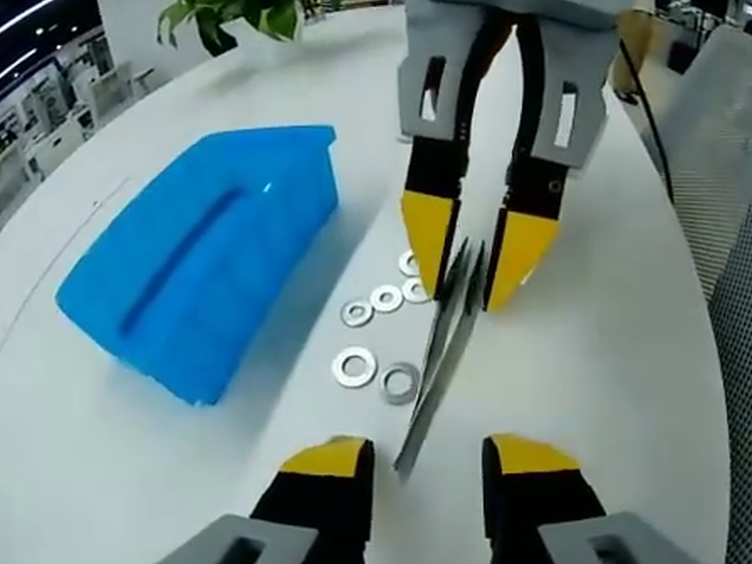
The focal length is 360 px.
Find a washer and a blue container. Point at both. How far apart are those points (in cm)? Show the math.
Washer: pixel (353, 380), depth ≈ 14.1 cm
Blue container: pixel (173, 291), depth ≈ 17.9 cm
Gap in the image plane ≈ 13.0 cm
Depth gap = 17.9 − 14.1 = 3.8 cm
Straight-line distance = √(gap in the image plane² + depth gap²) = √(13.0² + 3.8²) = 13.5 cm
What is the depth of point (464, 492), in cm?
11.0
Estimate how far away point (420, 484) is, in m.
0.113
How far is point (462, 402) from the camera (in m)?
0.134
